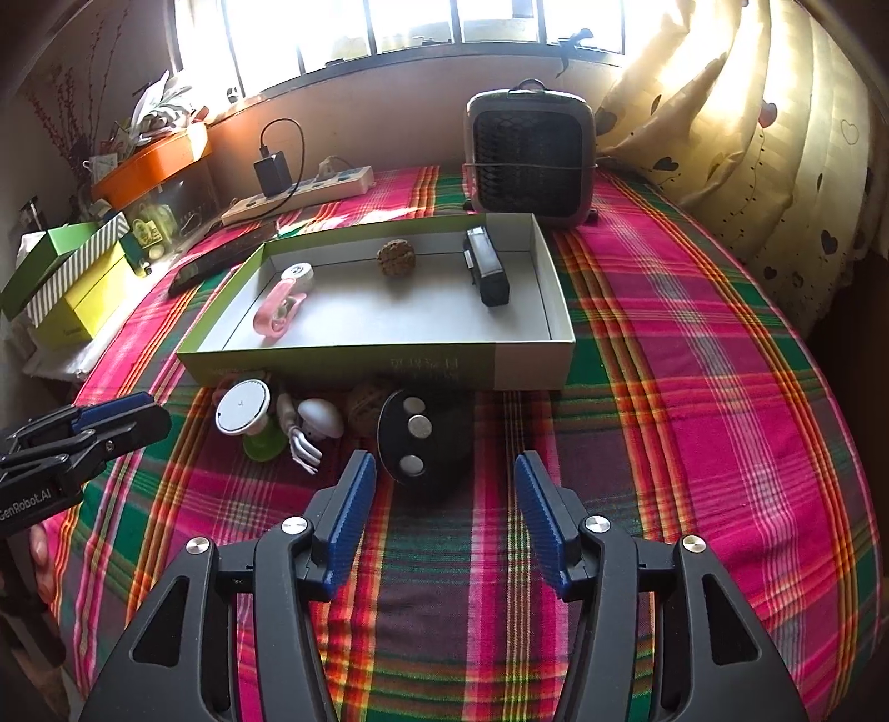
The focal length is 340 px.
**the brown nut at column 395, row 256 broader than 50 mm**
Nope.

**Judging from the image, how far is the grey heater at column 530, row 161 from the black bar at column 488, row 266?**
~126 mm

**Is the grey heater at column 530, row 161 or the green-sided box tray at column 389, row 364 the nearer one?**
I'd say the green-sided box tray.

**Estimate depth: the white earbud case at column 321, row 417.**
Around 152 mm.

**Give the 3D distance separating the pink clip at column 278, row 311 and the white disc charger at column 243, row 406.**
Estimated: 93 mm.

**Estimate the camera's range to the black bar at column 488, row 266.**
That's 208 mm.

